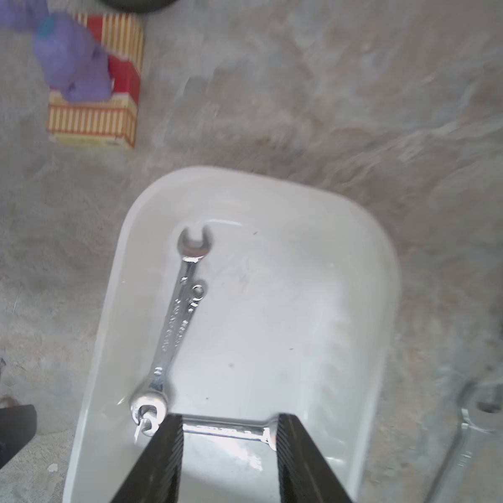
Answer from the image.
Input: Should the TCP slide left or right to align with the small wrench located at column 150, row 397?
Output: Left
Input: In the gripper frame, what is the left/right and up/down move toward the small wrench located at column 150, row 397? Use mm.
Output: Left: 69 millimeters, then down: 110 millimeters
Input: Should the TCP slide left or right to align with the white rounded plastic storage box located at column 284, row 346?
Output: Right
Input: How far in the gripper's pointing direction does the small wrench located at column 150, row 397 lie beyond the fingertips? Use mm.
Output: Approximately 97 millimeters
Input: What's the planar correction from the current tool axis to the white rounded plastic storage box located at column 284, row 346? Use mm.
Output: Right: 40 millimeters, then down: 71 millimeters
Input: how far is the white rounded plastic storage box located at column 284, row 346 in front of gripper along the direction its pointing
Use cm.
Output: Approximately 11.1 centimeters
